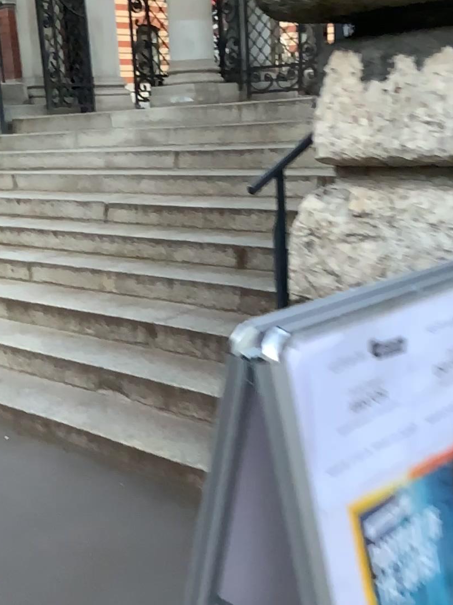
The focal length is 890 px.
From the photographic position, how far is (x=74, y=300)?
15.5ft

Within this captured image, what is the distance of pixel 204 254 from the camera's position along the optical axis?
15.4ft

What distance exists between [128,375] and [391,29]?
2.03m

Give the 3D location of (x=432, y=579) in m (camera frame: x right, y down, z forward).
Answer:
(0.30, 0.41, 1.28)

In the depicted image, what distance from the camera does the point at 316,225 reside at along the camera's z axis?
2.62m

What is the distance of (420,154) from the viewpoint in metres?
2.36

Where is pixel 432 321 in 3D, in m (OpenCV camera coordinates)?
(0.29, 0.03, 1.25)

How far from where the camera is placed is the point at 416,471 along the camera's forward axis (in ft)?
3.96

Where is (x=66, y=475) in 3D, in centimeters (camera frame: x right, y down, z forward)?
(-63, 68, 343)

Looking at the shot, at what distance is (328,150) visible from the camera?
2.54 metres

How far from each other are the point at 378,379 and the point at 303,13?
1549 mm

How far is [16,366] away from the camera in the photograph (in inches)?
176

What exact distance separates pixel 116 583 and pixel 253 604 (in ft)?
4.82

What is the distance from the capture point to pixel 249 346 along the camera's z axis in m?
1.13

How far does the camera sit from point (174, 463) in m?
3.36
